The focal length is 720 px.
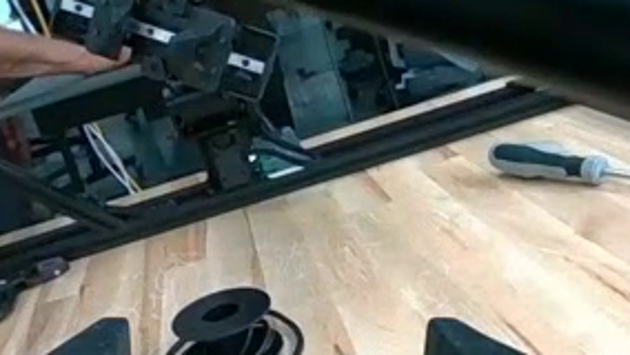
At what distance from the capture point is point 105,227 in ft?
2.426

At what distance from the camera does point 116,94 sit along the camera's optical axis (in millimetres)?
1031

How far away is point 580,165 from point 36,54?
1.918 feet

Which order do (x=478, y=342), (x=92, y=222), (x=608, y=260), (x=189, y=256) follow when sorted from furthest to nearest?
(x=92, y=222)
(x=189, y=256)
(x=608, y=260)
(x=478, y=342)

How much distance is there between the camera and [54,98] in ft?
3.334

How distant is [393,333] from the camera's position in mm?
454

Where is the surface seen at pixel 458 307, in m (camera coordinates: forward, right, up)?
(0.468, 0.089, -0.083)

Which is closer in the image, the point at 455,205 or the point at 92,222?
the point at 455,205

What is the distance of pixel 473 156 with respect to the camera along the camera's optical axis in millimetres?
721

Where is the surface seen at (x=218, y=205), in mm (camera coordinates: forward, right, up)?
(752, -103, -30)

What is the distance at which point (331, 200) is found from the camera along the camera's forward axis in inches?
27.73

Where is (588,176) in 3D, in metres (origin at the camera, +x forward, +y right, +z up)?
(0.586, 0.208, 0.000)

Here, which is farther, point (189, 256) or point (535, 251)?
point (189, 256)

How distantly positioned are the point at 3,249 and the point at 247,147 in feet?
1.011

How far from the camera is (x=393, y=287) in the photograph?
0.513m

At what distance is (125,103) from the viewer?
103.6cm

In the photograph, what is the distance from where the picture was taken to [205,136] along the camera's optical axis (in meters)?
0.740

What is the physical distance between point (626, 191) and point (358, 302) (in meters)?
0.221

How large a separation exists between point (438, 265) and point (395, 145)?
0.893 ft

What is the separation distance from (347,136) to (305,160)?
109 millimetres

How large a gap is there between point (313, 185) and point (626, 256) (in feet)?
1.140

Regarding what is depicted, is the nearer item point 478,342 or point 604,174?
point 478,342

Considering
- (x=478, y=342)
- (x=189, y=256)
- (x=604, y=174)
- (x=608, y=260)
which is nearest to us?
(x=478, y=342)
